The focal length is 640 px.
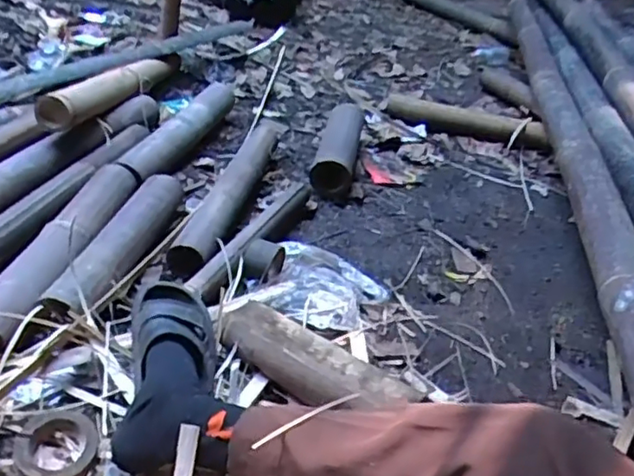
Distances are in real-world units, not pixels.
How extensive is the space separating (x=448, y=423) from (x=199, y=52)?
1.602 meters

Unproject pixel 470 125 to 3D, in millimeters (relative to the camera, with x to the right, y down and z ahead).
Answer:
(416, -307, 1727)

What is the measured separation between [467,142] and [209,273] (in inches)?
36.65

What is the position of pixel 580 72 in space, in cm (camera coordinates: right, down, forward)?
(72.8, -45.7, 175.2)

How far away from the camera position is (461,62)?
233.8cm

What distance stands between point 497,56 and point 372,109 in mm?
831

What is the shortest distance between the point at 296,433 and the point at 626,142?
1.073 meters

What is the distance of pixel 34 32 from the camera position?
1.741 metres

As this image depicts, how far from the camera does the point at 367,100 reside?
181.6 centimetres

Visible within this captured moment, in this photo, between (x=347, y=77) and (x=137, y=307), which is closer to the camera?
(x=137, y=307)

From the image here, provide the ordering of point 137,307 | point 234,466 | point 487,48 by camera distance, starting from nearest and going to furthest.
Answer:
point 234,466
point 137,307
point 487,48

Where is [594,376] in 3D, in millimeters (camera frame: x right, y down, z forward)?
(417, 207, 954)

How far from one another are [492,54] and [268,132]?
1.223 m

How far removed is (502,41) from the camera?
2557mm

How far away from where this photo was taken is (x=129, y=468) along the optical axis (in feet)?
2.353

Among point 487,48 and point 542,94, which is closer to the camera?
point 542,94

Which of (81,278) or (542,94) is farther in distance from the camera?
(542,94)

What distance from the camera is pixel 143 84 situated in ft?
4.956

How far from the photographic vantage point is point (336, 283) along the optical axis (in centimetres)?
108.3

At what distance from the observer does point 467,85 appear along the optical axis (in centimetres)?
205.5

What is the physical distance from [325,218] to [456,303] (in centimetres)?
31.7

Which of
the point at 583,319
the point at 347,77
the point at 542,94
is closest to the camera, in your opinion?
the point at 583,319

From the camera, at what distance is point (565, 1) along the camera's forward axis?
7.106 ft
